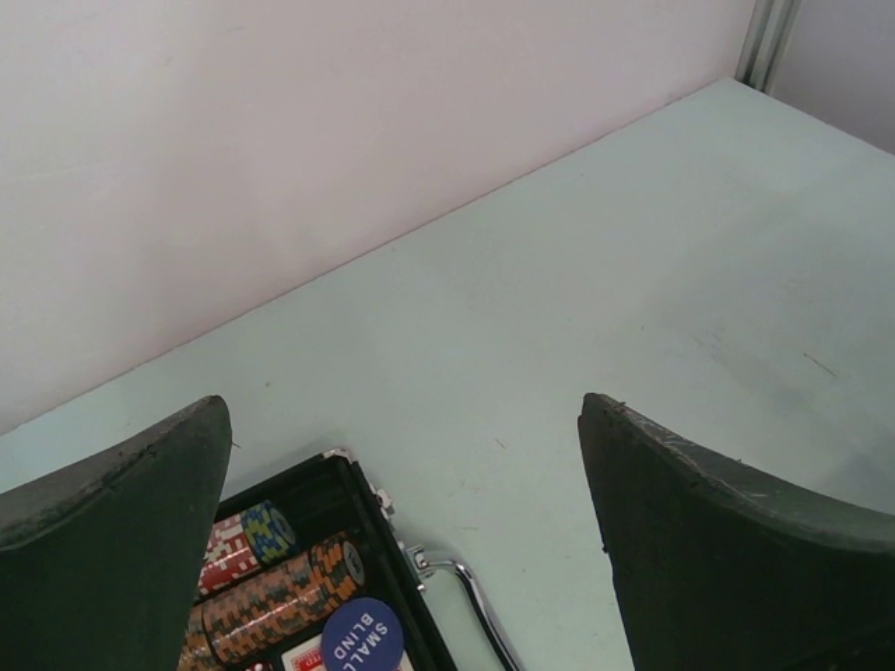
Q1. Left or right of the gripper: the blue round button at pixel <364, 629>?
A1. Pretty sure it's left.

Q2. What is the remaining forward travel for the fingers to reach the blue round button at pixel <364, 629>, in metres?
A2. Roughly 0.007 metres.

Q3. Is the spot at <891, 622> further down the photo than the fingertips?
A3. Yes.

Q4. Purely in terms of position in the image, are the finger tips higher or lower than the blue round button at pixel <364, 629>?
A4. The finger tips are higher in the image.

